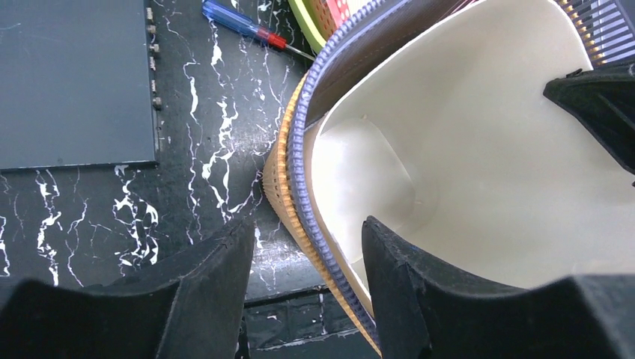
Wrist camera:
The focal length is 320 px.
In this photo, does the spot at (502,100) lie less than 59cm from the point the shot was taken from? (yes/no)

yes

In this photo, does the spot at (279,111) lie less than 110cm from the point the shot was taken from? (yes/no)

yes

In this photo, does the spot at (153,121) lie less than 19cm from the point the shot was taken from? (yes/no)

no

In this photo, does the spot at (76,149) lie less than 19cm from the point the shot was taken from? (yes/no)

no

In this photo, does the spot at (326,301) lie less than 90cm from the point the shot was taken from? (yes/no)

yes

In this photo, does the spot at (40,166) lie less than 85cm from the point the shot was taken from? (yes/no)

yes

